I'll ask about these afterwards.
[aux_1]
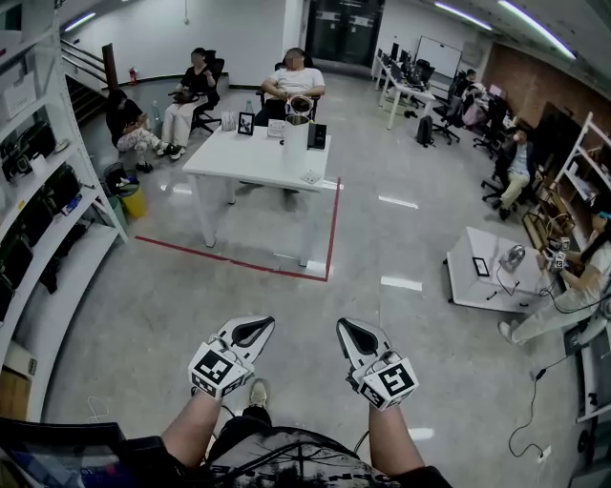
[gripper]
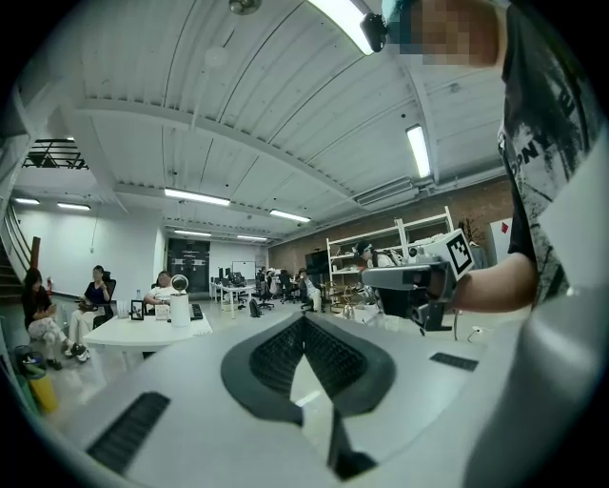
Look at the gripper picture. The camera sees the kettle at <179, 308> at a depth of 2.5 feet.
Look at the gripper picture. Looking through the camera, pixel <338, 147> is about 6.4 feet away.
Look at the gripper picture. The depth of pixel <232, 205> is 11.0 feet.
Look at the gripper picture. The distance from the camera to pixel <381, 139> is 5.7 feet.
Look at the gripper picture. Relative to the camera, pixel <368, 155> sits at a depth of 6.9 feet.
